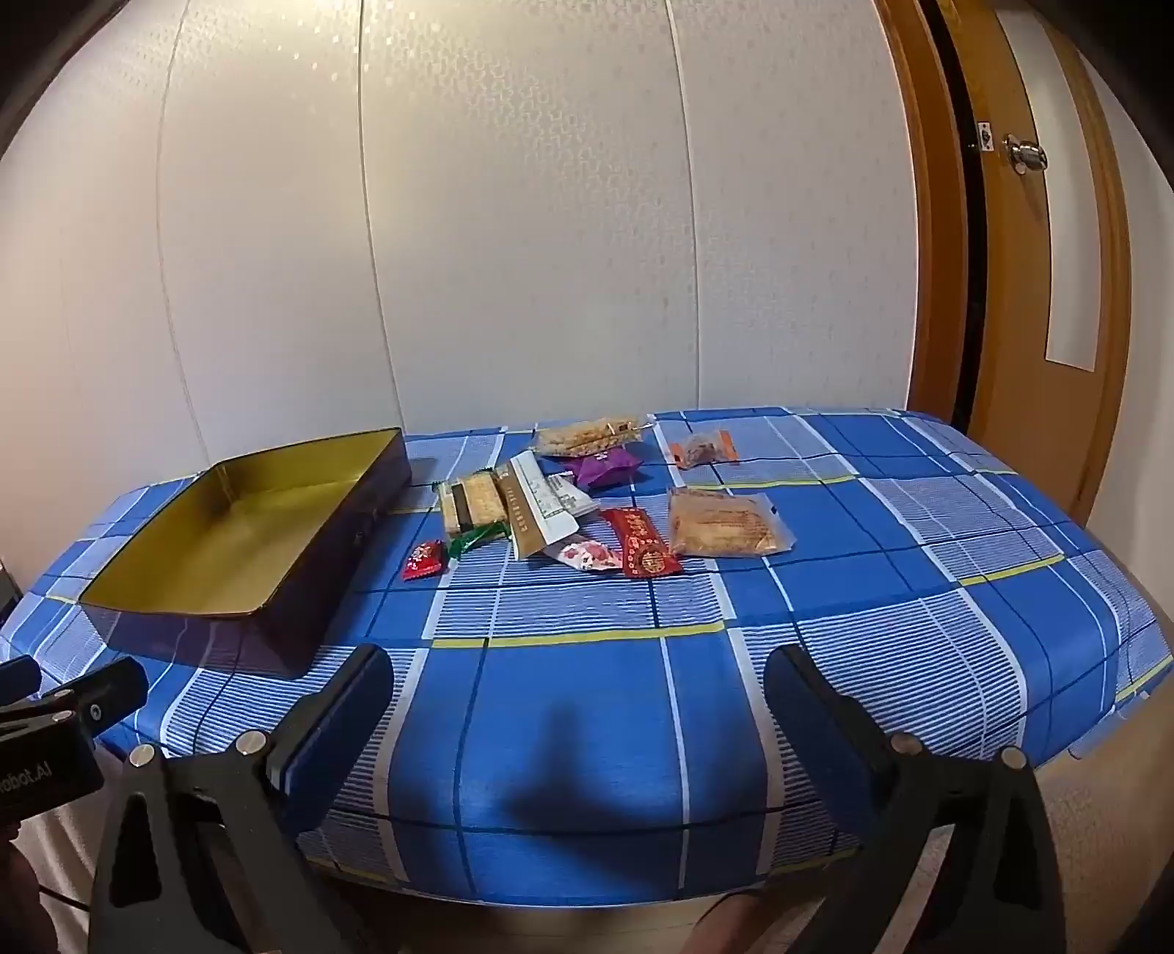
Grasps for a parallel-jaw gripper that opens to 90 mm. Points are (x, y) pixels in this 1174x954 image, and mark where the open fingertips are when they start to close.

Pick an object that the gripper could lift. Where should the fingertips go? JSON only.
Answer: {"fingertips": [[398, 556], [464, 577]]}

